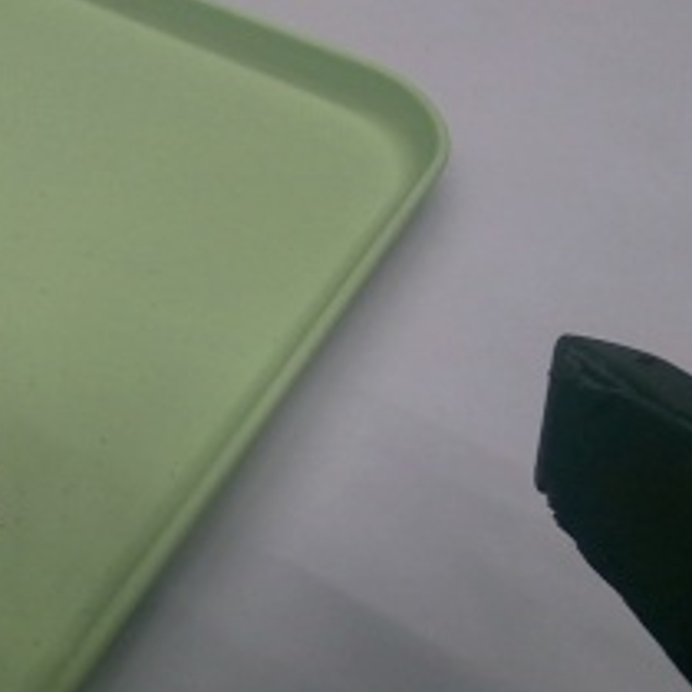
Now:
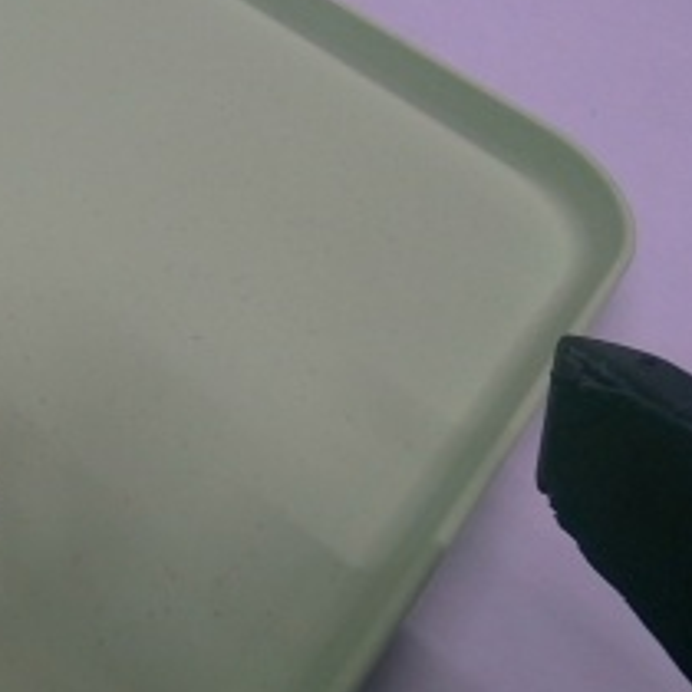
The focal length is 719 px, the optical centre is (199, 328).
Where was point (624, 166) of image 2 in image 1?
[458, 89]
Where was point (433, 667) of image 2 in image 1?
[274, 536]
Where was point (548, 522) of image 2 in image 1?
[384, 400]
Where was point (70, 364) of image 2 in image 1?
out of view
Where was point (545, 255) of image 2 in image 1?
[377, 174]
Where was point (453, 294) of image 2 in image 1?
[289, 221]
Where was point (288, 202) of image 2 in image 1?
[130, 165]
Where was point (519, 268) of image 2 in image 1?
[352, 189]
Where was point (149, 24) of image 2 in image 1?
out of view
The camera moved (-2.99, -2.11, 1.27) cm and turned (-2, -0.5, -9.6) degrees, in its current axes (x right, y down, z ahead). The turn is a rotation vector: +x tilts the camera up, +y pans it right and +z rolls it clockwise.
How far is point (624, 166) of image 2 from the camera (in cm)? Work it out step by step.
Same point in image 1: (458, 89)
Lens distortion: small
Corrected for the turn = (458, 89) rotated by (2, 0.5, 9.6) degrees = (507, 108)
Parallax in x = 507 - 624 = -117 px
Pixels from centre = 507 - 199 = 308 px
Depth = (focal length * move right - pixels from centre * move ahead) / parallax = (719 * (-2.99) - 308 * 1.27) / (-117) = (-2149.81 - 391.16) / (-117) = -2540.97 / (-117) = 21.7 cm
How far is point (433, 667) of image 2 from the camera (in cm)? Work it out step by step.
Same point in image 1: (274, 536)
Lens distortion: small
Corrected for the turn = (274, 536) rotated by (2, 0.5, 9.6) degrees = (246, 519)
Parallax in x = 246 - 433 = -187 px
Pixels from centre = 246 - 199 = 47 px
Depth = (focal length * move right - pixels from centre * move ahead) / parallax = (719 * (-2.99) - 47 * 1.27) / (-187) = (-2149.81 - 59.69) / (-187) = -2209.5 / (-187) = 11.8 cm
